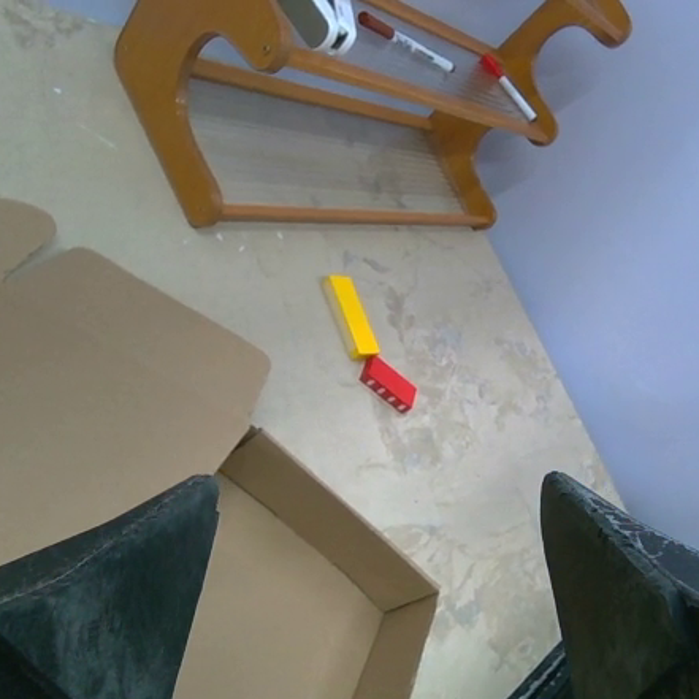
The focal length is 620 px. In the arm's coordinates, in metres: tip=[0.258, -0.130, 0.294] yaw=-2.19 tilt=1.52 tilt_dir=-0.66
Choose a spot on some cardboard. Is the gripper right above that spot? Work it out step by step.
Cardboard: pixel (64, 392)
Where the gripper would land: (29, 692)
Gap right in the picture ≈ -0.045 m (measured in the arm's xy plane; from this camera angle, the point appears right of the landing spot)
Gap up in the picture ≈ 0.151 m
Picture right, in the arm's axes = (cos(yaw), sin(yaw)) = (cos(-2.19), sin(-2.19)) = (-0.580, -0.814)
Picture up, in the arm's axes = (-sin(yaw), cos(yaw)) = (0.814, -0.580)
Move = gap right * picture right + gap up * picture up = -0.045 * (-0.580, -0.814) + 0.151 * (0.814, -0.580) = (0.149, -0.051) m
Target = tip + move = (0.258, -0.130) + (0.149, -0.051) = (0.407, -0.181) m
Distance to move = sqrt(0.149^2 + (-0.051)^2) = 0.157 m
Lined up (within 0.02 m)? 0.157 >= 0.02, so no
